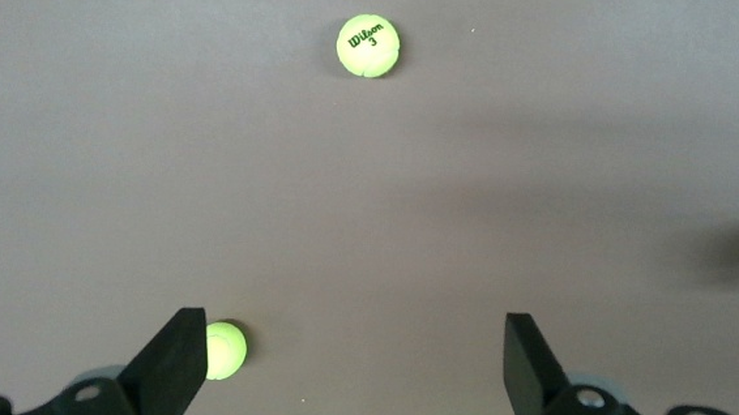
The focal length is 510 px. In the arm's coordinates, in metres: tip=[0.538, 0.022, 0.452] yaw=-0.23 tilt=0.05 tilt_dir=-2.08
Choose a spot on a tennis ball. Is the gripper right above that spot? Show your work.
Tennis ball: pixel (367, 39)
Going straight down, the gripper lands at: (385, 149)
Error right in the image ≈ -0.016 m
Error up in the image ≈ 0.126 m
Image right, in the arm's axes = (cos(yaw), sin(yaw)) = (cos(-0.23), sin(-0.23)) = (0.974, -0.228)
Image up, in the arm's axes = (-sin(yaw), cos(yaw)) = (0.228, 0.974)
Move = error right × image right + error up × image up = -0.016 × (0.974, -0.228) + 0.126 × (0.228, 0.974) = (0.013, 0.126) m
Target = tip + move = (0.538, 0.022) + (0.013, 0.126) = (0.551, 0.148) m
Distance to move = √(0.013² + 0.126²) = 0.127 m
Lined up (within 0.02 m)? 0.127 ≥ 0.02, so no
